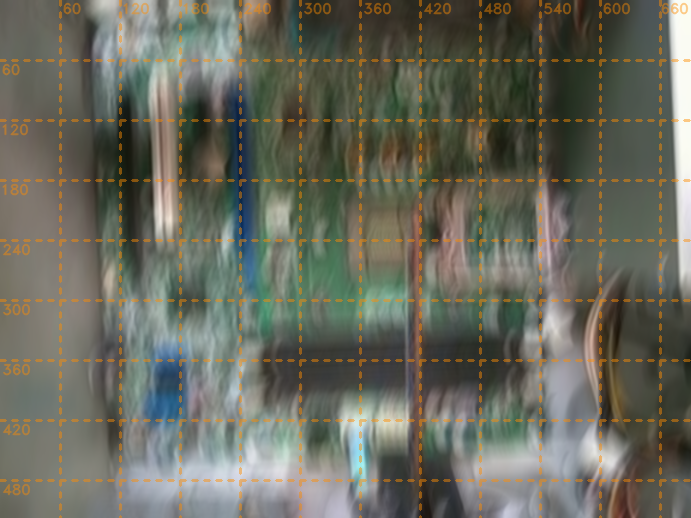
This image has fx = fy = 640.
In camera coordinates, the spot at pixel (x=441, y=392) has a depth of 343 millimetres.
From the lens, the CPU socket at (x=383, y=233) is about 349 millimetres away.
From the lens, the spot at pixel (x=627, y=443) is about 345 millimetres away.
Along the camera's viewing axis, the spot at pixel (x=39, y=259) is 301 millimetres out.
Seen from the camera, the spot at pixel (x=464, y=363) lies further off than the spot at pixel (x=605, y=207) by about 73 millimetres.
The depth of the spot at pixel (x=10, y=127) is 284 millimetres.
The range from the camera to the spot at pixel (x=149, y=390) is 355 millimetres.
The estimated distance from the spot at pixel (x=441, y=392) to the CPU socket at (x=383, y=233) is 92 millimetres.
